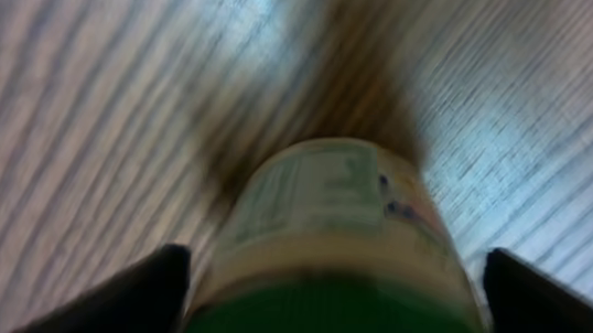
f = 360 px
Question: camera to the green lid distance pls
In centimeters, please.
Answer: Around 5.9cm

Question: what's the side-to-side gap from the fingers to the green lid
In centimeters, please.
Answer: Left 0.2cm

